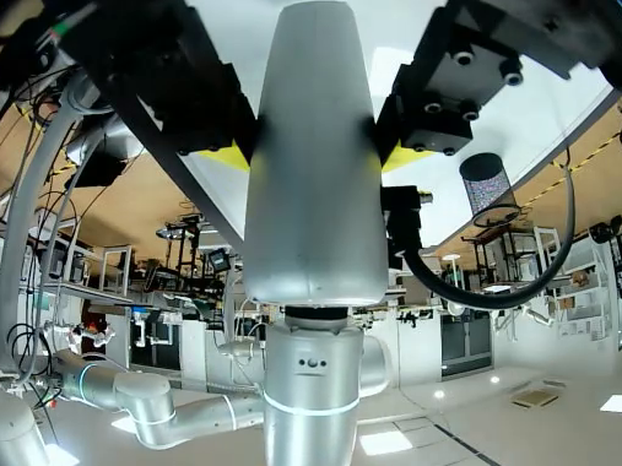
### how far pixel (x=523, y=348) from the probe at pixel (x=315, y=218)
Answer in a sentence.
The straight-line distance between pixel (x=523, y=348) and the probe at pixel (x=315, y=218) is 22.1 feet.

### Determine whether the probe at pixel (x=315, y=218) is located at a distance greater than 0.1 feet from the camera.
Yes

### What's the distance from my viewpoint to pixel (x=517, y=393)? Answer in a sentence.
Relative to the camera, pixel (x=517, y=393) sits at a depth of 9.2 feet.

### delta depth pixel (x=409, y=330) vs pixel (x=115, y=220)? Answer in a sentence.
Compared with pixel (x=115, y=220), pixel (x=409, y=330) is farther from the lens by 9.4 feet.

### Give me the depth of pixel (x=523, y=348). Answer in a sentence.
Pixel (x=523, y=348) sits 13.1 feet from the camera.

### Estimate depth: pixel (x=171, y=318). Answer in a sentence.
In this image, the depth of pixel (x=171, y=318) is roughly 14.0 feet.

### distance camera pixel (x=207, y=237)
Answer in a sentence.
Judging by eye, pixel (x=207, y=237) is 7.2 feet from the camera.

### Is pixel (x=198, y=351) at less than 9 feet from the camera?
No

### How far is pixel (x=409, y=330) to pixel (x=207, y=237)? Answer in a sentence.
The distance of pixel (x=409, y=330) from pixel (x=207, y=237) is about 15.2 feet.

